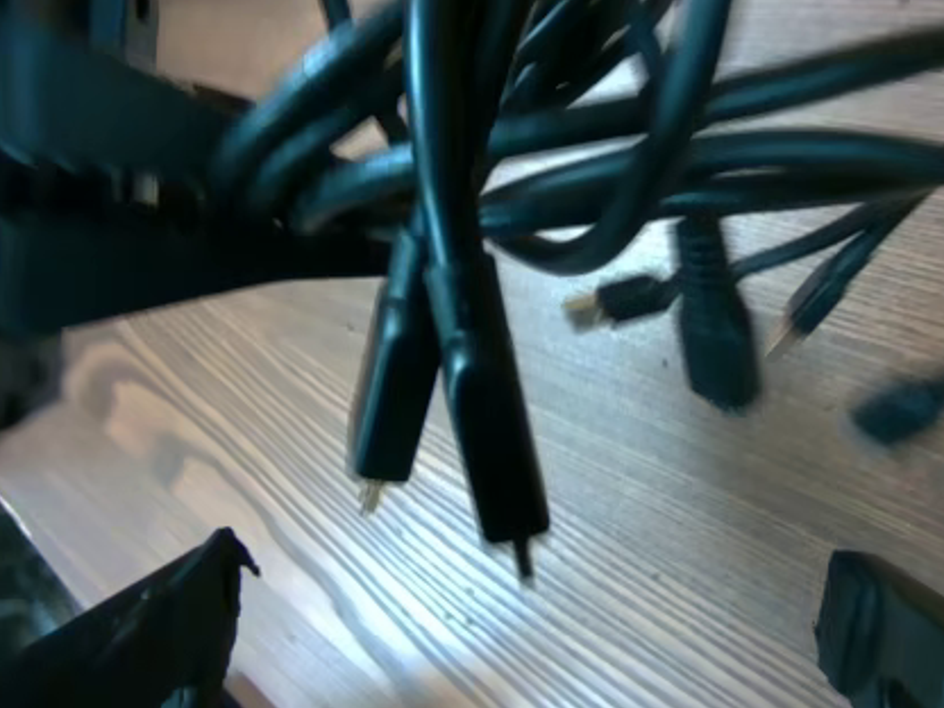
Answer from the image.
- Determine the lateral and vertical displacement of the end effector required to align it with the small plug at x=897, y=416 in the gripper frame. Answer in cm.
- Right 13.7 centimetres and down 8.2 centimetres
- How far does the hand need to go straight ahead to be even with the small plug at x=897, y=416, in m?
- Approx. 0.171 metres
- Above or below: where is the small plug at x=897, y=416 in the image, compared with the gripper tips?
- Above
